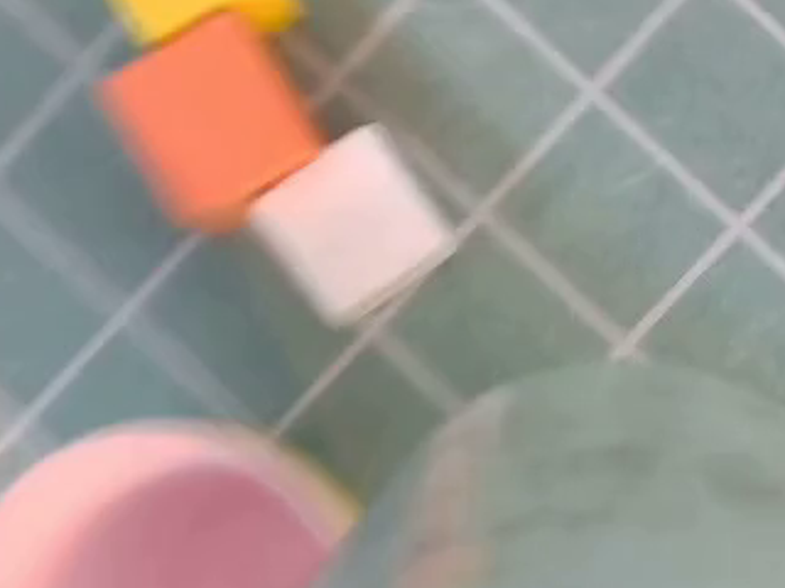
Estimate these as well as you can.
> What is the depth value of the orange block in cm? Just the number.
34.6
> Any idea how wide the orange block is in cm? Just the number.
3.9
